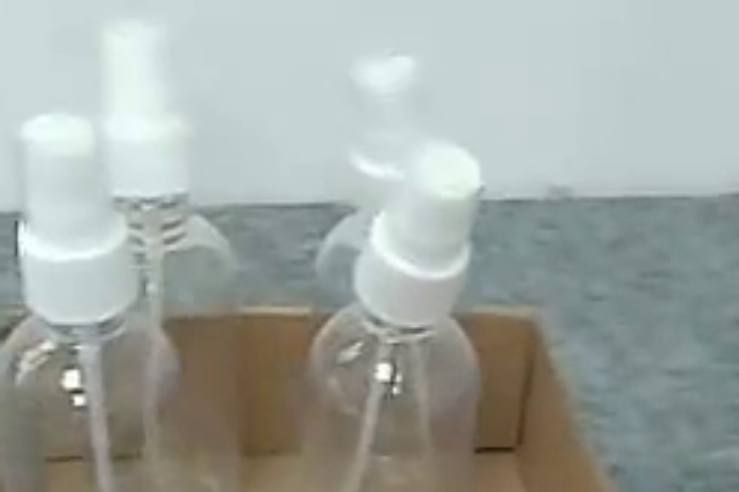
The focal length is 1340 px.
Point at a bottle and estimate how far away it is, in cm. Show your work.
Location: (391, 365)
Endpoints: (309, 396), (476, 405)
Span in the image = √((476 − 309)² + (405 − 396)²) = 167 px
True span ≈ 4.1 cm
Depth = focal length × true span / span in the image = 1340 × 4.1 / 167 = 32.9 cm
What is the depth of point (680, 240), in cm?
56.2
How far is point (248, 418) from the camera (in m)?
0.41
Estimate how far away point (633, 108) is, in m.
0.57
